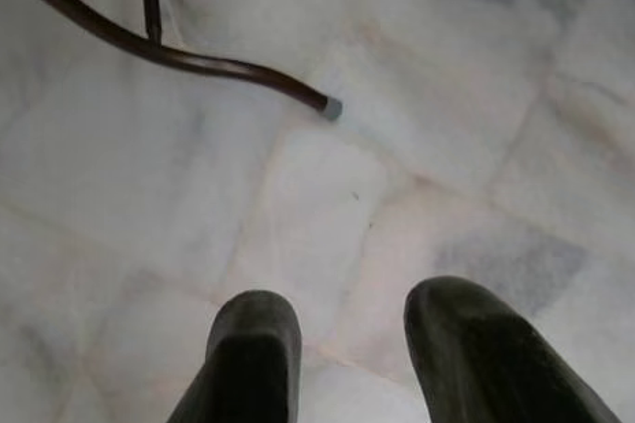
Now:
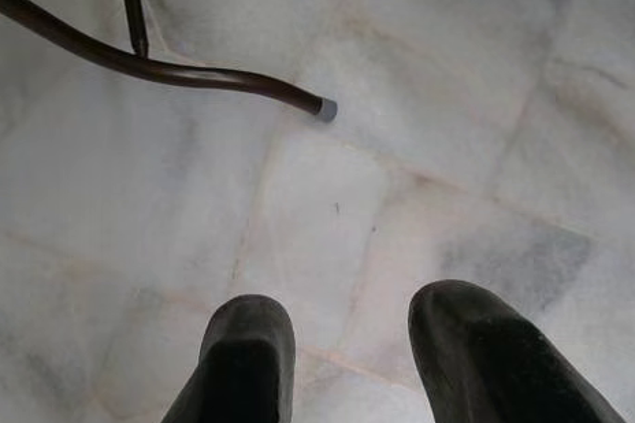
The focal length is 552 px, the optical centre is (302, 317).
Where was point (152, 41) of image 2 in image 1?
[167, 33]
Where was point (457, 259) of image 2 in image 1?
[452, 259]
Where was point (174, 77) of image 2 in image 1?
[185, 64]
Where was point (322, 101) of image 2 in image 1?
[327, 100]
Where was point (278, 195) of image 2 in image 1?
[279, 187]
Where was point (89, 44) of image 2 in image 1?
[105, 25]
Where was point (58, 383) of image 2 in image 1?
[50, 357]
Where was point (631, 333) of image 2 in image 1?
[620, 343]
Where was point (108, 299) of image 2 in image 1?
[106, 277]
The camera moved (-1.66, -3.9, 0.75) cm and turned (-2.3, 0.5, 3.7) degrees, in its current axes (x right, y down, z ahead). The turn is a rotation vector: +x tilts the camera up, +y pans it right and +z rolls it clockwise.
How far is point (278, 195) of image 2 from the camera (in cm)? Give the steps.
Match in image 1: (279, 187)
Lens distortion: small
With the camera's turn undone = (279, 187) rotated by (2.3, -0.5, -3.7) degrees = (265, 165)
Shift in y = 165 - 195 = -30 px
Pixels from centre = 165 - 317 = -152 px
Depth = (focal length × move down - pixels from centre × move ahead) / shift = (552 × (-3.9) - (-152) × 0.75) / (-30) = (-2152.8 - (-114)) / (-30) = -2038.8 / (-30) = 68.0 cm
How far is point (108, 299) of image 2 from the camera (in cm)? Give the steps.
Match in image 1: (106, 277)
Lens distortion: small
With the camera's turn undone = (106, 277) rotated by (2.3, -0.5, -3.7) degrees = (97, 267)
Shift in y = 267 - 299 = -32 px
Pixels from centre = 267 - 317 = -50 px
Depth = (focal length × move down - pixels from centre × move ahead) / shift = (552 × (-3.9) - (-50) × 0.75) / (-32) = (-2152.8 - (-37.5)) / (-32) = -2115.3 / (-32) = 66.1 cm
